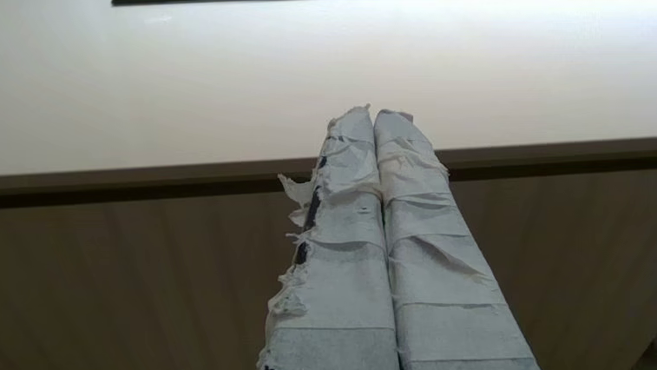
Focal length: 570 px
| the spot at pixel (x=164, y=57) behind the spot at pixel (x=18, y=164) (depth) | 0.109 metres. |
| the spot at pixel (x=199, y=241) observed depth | 0.525 metres. |
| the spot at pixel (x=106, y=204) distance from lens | 0.485 metres. |
